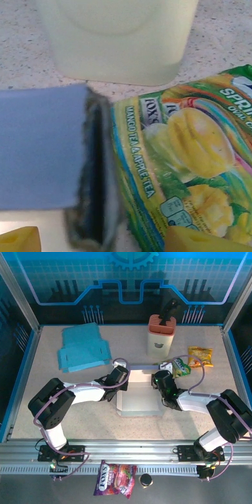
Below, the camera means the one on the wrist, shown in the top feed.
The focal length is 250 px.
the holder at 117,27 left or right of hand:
right
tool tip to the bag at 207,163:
8.3 centimeters
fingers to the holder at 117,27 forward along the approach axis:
13.1 centimeters
